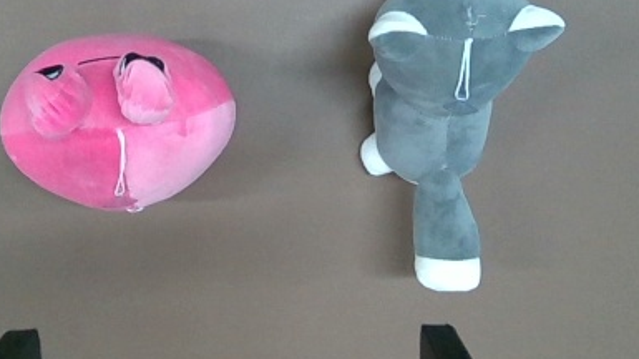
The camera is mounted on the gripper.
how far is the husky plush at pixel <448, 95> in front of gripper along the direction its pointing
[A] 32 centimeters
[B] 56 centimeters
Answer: A
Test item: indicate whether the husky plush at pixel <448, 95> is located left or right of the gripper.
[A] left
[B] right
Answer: B
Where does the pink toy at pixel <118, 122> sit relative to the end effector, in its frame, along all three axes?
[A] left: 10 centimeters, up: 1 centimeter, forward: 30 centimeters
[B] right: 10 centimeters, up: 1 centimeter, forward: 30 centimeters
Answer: A
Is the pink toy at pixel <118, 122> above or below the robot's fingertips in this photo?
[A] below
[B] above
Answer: B
